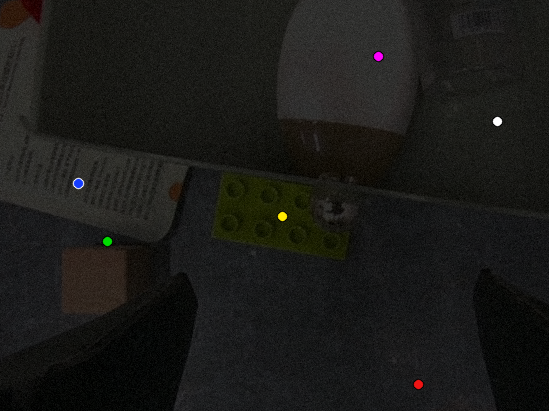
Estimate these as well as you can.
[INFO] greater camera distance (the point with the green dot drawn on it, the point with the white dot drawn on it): the point with the green dot drawn on it
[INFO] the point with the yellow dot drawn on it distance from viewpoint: 9.6 in
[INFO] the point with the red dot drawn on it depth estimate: 10.0 in
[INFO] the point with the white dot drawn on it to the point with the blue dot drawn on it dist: 8.0 in
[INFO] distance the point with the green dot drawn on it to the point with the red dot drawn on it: 6.8 in
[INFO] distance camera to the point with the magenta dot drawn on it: 8.7 in
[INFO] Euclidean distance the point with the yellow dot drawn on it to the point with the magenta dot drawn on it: 3.3 in
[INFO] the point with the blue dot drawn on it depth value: 10.7 in
